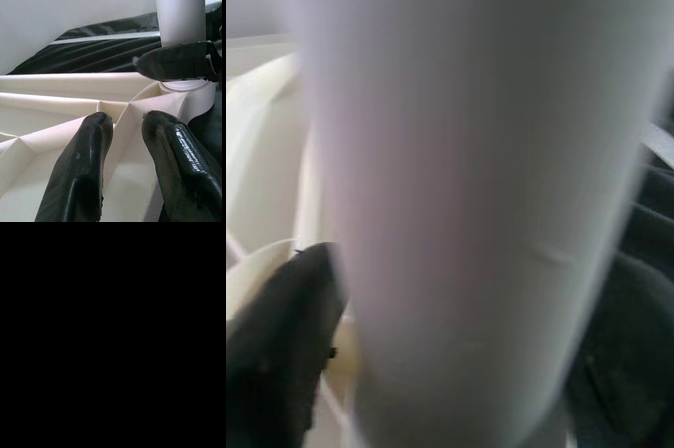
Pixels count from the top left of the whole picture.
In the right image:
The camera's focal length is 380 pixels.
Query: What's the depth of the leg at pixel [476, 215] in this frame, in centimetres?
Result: around 5.3 cm
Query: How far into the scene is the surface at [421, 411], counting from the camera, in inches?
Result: around 2.5 in
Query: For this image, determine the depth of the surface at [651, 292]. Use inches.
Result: around 2.6 in
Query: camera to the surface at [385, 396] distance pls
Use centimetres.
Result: around 6.5 cm
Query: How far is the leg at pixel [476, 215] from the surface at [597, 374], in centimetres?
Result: around 4.0 cm
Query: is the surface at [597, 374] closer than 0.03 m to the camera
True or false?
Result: false
